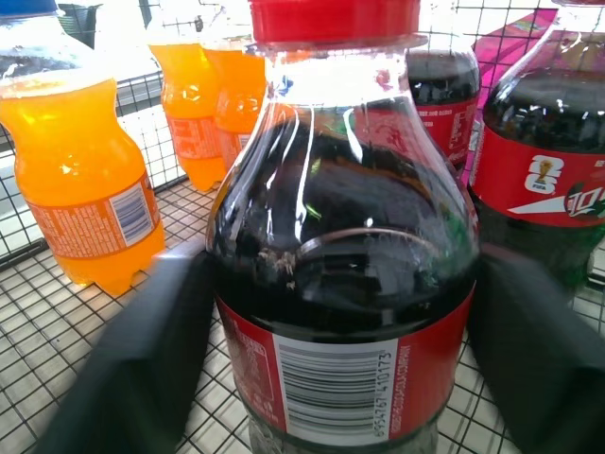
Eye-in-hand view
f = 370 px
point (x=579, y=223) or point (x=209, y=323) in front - Point (x=209, y=323)
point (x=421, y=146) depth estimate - 74 mm
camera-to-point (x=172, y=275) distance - 71 mm
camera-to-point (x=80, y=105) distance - 179 mm
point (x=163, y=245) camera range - 243 mm
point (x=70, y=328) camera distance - 214 mm
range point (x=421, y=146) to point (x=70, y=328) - 224 mm
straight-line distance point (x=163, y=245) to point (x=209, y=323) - 177 mm
